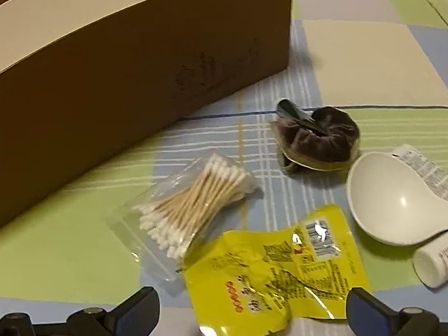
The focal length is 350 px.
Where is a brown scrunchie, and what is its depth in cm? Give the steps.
Location: (319, 137)
Edges: (274, 136), (360, 136)
Size in the image = 360 - 274 = 86 px
True size ~ 6.3 cm
Distance from the camera = focal length * true size / size in the image = 350 * 6.3 / 86 = 25.6 cm
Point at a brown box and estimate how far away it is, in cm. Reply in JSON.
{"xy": [81, 84], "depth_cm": 21.1}
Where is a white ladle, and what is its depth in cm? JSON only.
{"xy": [404, 203], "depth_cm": 22.5}
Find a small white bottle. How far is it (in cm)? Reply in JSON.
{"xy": [447, 255], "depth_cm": 19.2}
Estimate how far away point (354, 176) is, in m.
0.224
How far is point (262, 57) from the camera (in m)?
0.302
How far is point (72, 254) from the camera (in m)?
0.231
